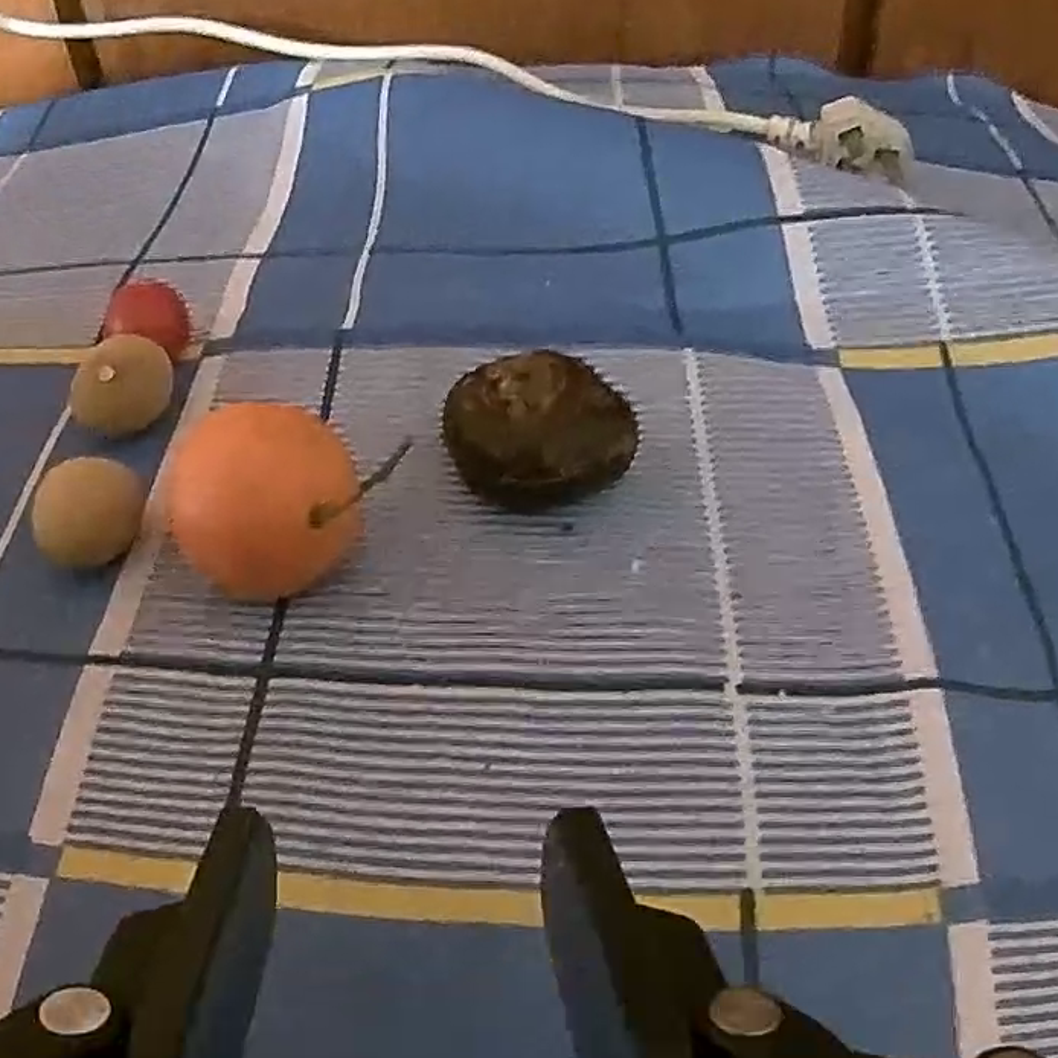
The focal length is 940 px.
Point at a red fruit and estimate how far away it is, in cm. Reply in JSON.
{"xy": [147, 313], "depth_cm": 24.7}
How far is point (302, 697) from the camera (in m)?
0.184
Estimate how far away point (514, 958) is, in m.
0.146
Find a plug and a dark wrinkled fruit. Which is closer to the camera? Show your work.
Plug: at (863, 137), depth ≈ 27.5 cm
Dark wrinkled fruit: at (538, 430), depth ≈ 19.8 cm
Compare the depths: 19.8 < 27.5
Closer to the camera: dark wrinkled fruit
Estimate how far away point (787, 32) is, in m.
0.360
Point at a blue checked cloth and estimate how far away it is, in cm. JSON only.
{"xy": [1038, 663], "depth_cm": 16.8}
